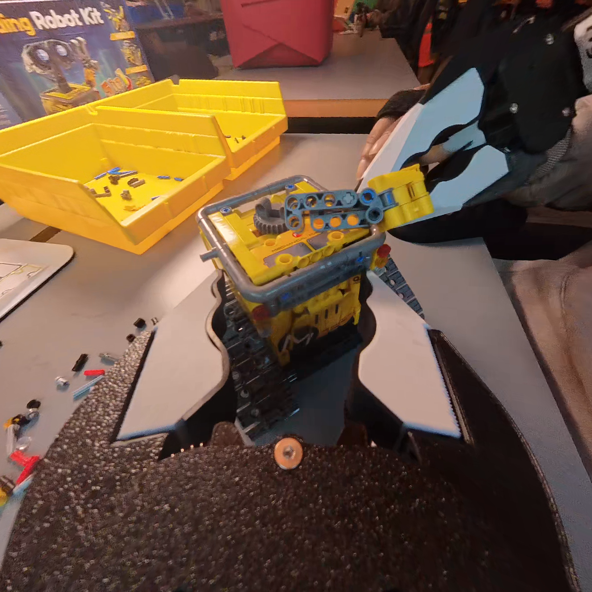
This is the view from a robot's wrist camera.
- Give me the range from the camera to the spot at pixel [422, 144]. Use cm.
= 14.9
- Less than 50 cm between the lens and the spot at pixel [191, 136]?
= Yes.
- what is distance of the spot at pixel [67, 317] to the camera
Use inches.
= 10.3
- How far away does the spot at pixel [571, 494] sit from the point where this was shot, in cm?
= 14.9
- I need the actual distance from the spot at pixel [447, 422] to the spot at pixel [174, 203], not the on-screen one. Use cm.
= 35.9
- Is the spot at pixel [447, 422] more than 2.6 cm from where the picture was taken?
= Yes.
